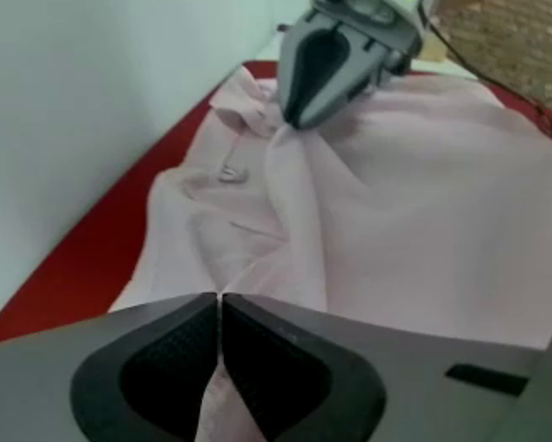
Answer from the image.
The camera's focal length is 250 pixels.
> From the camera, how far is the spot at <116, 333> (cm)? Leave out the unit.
6.9
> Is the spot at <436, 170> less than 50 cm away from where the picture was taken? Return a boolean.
true
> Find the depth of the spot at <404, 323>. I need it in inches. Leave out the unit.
5.6
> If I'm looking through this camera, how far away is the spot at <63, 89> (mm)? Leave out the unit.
140
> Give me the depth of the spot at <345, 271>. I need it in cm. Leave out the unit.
16.7
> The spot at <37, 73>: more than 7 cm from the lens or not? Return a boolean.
true
